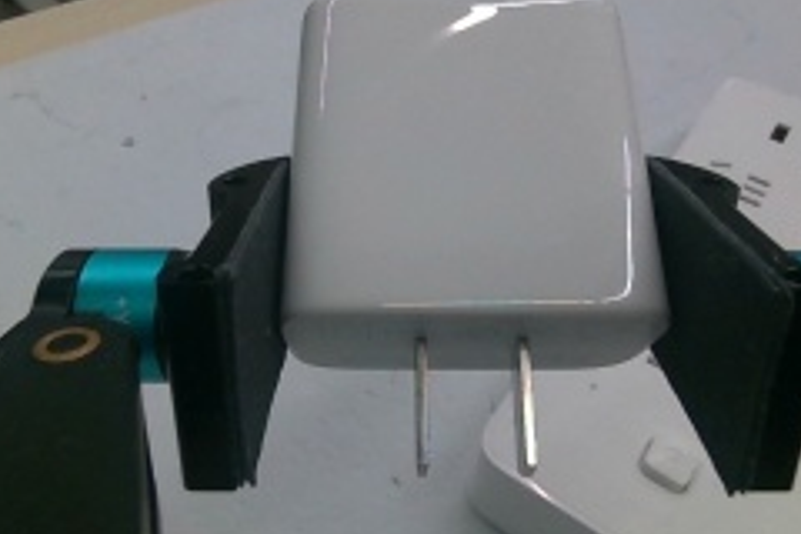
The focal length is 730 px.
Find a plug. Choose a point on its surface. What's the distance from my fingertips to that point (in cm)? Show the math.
Where the fingertips would meet: at (462, 255), depth ≈ 11.4 cm
Plug: at (475, 255), depth ≈ 9.1 cm
Ahead = object depth - fingertip depth = 9.1 - 11.4 = -2.3 cm
Right of the fingertips ≈ 0.0 cm
Down from the fingertips ≈ -0.1 cm
Straight-line distance = √(ahead² + right² + down²) = √((-2.3)² + 0.0² + (-0.1)²) = 2.3 cm
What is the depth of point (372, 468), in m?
0.210
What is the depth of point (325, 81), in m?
0.106
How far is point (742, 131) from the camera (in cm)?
28.1
